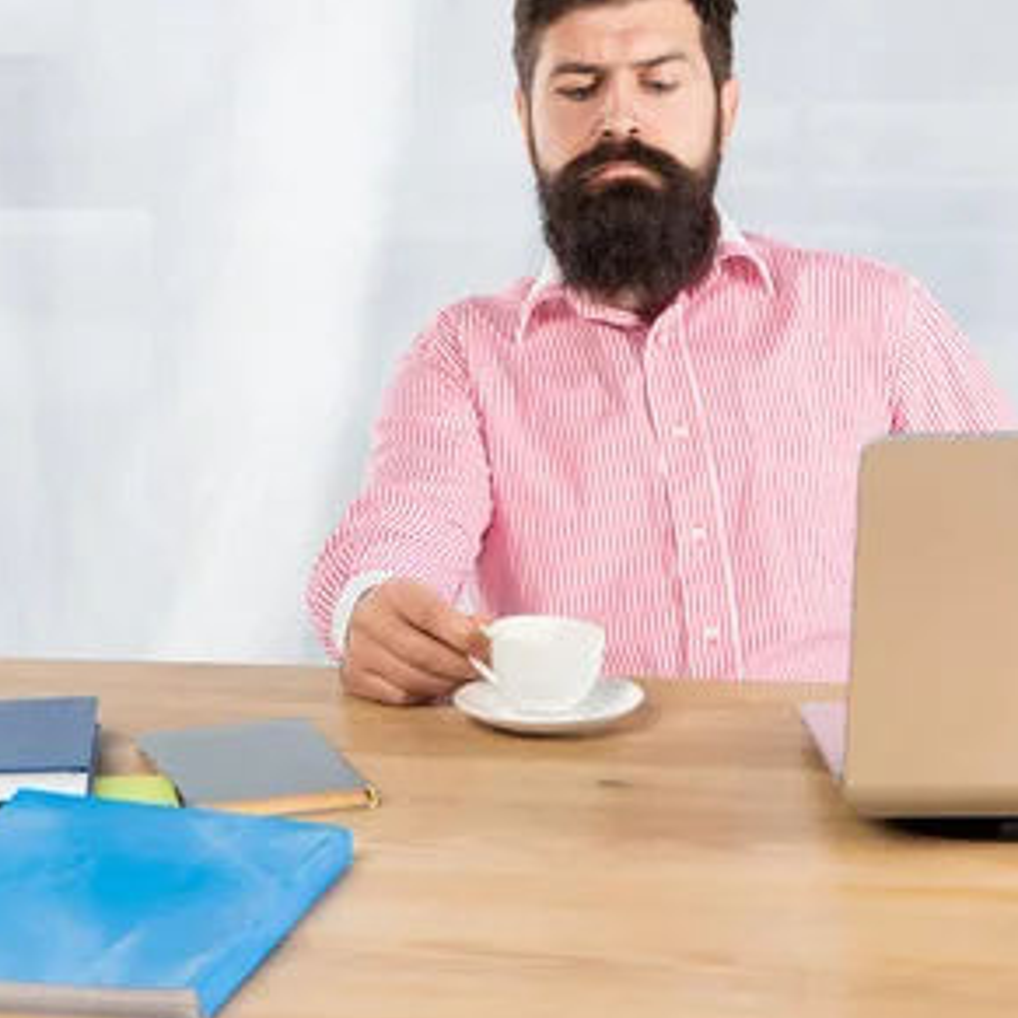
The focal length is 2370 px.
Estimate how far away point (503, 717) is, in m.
1.805
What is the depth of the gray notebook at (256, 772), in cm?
168.3
